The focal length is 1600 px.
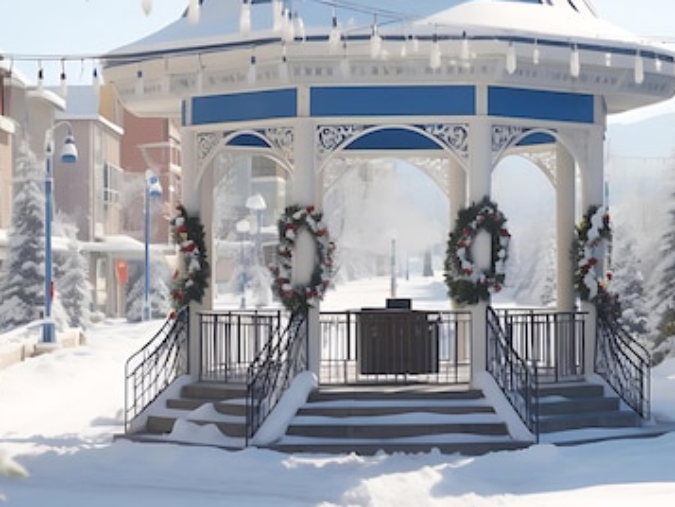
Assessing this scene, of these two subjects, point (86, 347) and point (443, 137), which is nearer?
point (443, 137)

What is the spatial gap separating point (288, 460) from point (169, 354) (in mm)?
4531

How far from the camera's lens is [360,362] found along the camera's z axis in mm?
22285

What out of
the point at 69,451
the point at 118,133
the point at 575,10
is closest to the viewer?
the point at 69,451

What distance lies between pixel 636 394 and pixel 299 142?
20.1 feet

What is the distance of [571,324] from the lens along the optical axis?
21.9 meters

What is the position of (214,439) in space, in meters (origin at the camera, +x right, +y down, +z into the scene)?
(-1.50, 2.28, 19.82)

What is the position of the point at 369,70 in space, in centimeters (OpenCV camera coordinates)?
(41, -234, 2055)

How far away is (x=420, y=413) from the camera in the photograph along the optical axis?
19979 mm

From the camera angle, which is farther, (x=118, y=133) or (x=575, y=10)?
(x=118, y=133)

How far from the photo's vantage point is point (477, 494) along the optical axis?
616 inches

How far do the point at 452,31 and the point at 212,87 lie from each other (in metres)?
3.54

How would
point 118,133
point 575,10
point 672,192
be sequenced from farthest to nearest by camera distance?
point 118,133 > point 672,192 > point 575,10

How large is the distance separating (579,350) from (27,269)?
32221mm

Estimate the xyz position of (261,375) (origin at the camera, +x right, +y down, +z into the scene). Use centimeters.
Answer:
(-94, 153, 2022)

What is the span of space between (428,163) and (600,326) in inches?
185

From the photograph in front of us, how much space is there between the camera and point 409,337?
2213 centimetres

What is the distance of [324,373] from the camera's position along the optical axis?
24.6 m

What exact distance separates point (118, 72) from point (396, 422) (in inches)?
263

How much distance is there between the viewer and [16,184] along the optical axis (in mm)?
53096

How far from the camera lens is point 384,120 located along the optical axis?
2062 centimetres

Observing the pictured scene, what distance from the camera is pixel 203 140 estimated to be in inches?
875
